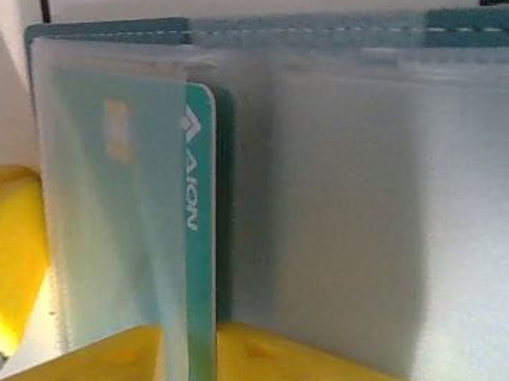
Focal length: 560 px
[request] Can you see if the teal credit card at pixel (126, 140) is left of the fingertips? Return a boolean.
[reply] true
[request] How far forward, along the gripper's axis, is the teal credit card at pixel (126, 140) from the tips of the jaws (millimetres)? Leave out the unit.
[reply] 25
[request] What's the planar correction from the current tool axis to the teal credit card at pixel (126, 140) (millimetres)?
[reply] left by 11; up by 27
